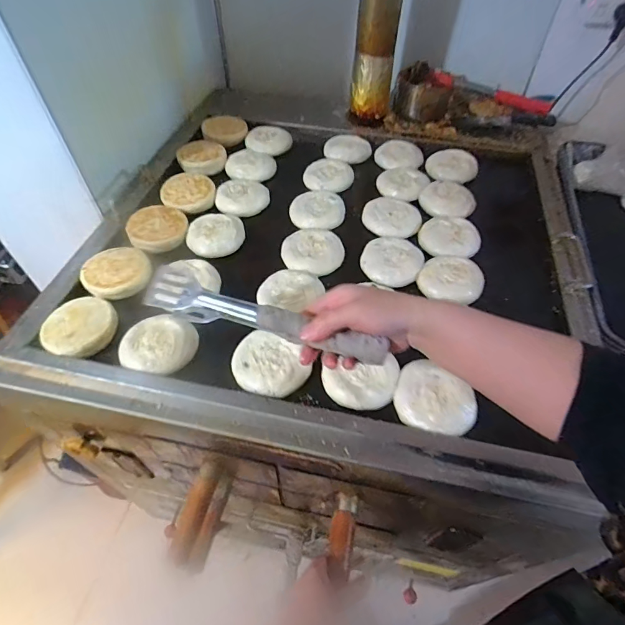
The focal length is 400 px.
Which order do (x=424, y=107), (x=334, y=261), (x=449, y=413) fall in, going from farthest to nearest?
1. (x=424, y=107)
2. (x=334, y=261)
3. (x=449, y=413)

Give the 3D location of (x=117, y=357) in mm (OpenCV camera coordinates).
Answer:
(-267, 62, 553)

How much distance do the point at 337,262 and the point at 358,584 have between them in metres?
1.026

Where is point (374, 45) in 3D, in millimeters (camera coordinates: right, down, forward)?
(133, -573, 865)

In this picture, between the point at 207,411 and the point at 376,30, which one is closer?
the point at 207,411

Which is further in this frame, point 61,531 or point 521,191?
point 61,531

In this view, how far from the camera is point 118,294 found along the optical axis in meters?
0.621

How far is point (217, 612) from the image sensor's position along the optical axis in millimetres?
1247

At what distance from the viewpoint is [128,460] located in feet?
2.267

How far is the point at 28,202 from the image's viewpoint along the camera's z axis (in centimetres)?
85.1

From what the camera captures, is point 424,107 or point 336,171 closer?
point 336,171

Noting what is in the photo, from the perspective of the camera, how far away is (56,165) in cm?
84.1

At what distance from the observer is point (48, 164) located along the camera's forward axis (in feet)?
2.738

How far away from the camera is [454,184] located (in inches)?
32.15

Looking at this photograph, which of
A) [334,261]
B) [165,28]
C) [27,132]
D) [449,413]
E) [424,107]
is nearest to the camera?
[449,413]

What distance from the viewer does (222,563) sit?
1.290 meters

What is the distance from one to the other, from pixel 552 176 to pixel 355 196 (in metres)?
0.424

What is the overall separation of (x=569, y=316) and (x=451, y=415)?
0.279 m

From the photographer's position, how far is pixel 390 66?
90.4cm

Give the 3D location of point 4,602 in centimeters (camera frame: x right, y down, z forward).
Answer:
(-99.7, 93.8, 130.7)

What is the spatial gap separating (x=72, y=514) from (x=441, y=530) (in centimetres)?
148.2

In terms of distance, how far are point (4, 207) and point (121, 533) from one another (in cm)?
103.3

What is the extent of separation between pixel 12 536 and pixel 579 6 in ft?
7.383
